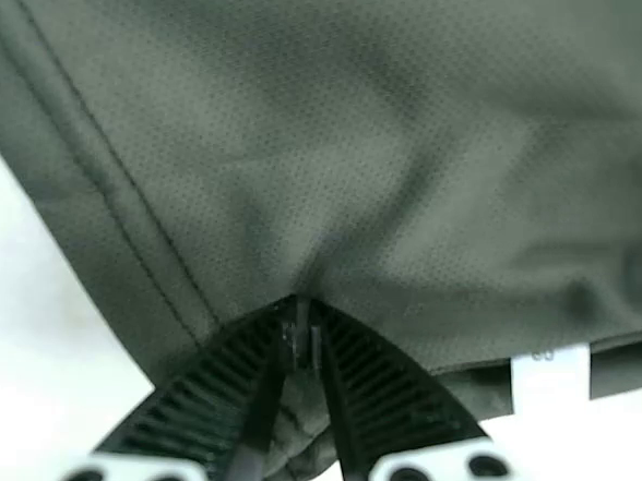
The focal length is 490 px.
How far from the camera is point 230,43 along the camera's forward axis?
9.9cm

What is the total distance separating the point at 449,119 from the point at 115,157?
0.234 feet

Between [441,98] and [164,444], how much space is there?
84 mm

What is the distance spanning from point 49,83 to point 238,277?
57 mm

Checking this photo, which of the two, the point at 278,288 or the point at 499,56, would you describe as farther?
the point at 278,288

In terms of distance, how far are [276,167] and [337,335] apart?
3.9 centimetres

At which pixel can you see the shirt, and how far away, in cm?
(341, 165), 10.8 cm

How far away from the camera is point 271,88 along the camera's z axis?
10.2 cm

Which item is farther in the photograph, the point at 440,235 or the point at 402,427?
the point at 440,235

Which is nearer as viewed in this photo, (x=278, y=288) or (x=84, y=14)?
(x=84, y=14)

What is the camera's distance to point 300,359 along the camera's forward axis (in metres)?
0.121

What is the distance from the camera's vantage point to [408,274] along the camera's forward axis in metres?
0.120

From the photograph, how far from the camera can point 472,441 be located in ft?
0.262

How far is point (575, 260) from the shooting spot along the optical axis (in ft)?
0.410

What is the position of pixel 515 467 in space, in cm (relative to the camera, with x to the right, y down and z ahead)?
(2.9, 3.3, 7.3)

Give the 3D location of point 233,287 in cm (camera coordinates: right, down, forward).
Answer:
(-2.1, 1.1, 12.0)

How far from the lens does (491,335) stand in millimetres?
129

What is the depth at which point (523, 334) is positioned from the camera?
129 millimetres
